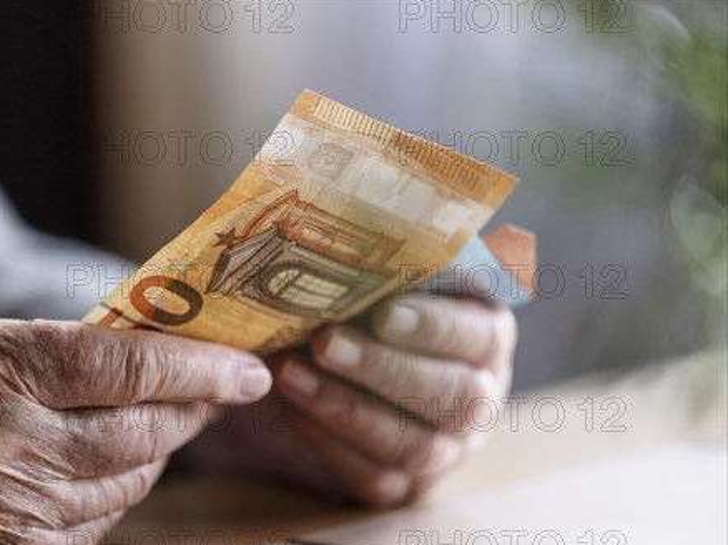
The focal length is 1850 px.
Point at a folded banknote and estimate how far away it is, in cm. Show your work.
Pixel: (328, 235)
Opposite edges: (85, 318), (514, 185)
Apparent size = sqrt((514 - 85)**2 + (318 - 185)**2) = 449 px
Physical size ~ 13.8 cm
Distance from the camera = focal length * physical size / apparent size = 1850 * 13.8 / 449 = 56.9 cm
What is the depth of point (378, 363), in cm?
63.7
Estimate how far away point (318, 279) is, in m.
0.588
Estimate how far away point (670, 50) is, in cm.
71.3
